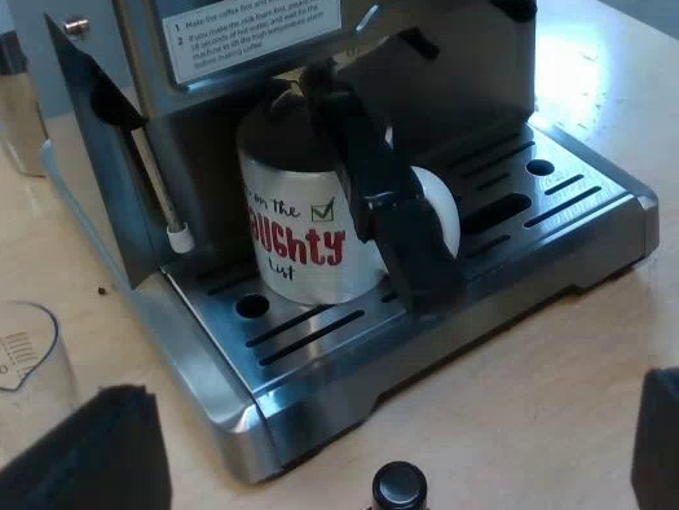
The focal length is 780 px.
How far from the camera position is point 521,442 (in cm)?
43.7

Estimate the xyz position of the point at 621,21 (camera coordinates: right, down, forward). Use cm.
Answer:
(28.5, -23.7, 78.8)

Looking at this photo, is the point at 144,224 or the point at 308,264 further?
the point at 144,224

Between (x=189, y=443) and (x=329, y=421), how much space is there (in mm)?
86

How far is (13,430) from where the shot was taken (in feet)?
1.201

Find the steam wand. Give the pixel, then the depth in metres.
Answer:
(162, 196), 0.421 metres

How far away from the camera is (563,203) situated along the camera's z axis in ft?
1.629

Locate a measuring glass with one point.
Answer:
(7, 363)

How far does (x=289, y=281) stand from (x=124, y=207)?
9.7cm

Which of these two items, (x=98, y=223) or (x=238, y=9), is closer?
(x=238, y=9)

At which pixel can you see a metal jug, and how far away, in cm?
(7, 93), 58.4 cm

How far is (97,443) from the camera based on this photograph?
97mm

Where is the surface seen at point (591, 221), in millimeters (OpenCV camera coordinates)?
(157, -21, 484)

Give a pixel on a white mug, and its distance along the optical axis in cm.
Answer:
(296, 236), 40.4 cm

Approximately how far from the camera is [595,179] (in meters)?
0.513

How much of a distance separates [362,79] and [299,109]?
8.4 centimetres

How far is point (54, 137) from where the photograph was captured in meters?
0.487

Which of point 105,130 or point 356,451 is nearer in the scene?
point 105,130

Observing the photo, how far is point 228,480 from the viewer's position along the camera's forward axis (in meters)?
0.429

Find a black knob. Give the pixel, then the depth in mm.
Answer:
[397,505], 341 mm

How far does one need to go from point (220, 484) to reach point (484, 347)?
0.178 meters

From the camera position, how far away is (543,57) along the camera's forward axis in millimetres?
743
